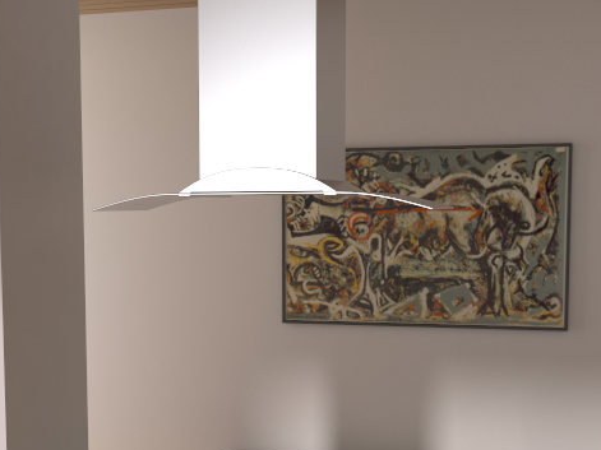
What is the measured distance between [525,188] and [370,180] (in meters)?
0.67

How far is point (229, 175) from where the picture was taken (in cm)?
231

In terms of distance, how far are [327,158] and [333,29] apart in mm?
271

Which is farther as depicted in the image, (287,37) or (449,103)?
(449,103)

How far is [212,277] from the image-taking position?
17.6ft

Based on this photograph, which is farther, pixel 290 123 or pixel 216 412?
pixel 216 412

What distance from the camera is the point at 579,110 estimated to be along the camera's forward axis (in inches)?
194

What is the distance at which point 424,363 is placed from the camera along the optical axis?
512 centimetres

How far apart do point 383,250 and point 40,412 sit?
279cm

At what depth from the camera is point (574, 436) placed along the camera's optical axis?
16.2 feet

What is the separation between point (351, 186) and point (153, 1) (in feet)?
9.87

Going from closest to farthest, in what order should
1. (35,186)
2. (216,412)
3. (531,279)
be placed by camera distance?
(35,186)
(531,279)
(216,412)

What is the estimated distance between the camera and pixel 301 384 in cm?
527

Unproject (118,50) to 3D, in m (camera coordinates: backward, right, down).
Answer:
(-5.48, -0.88, -0.84)

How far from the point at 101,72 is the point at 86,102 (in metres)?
0.17

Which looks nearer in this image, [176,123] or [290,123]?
[290,123]

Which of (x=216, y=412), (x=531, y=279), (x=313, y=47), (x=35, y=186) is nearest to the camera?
(x=313, y=47)

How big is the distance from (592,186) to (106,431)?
258 centimetres

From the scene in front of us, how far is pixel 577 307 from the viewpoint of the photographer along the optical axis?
194 inches

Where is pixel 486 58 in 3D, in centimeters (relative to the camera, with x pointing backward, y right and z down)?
(-502, 80, -71)

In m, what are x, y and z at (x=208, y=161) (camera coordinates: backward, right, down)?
(-2.33, -0.19, -0.13)

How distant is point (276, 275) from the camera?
5.29 metres

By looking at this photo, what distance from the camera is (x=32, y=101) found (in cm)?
253
